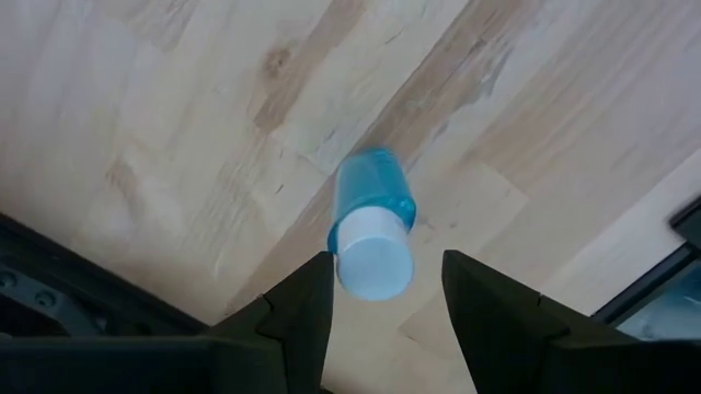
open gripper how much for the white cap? ~0.9 inches
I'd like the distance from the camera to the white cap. ~4.2 inches
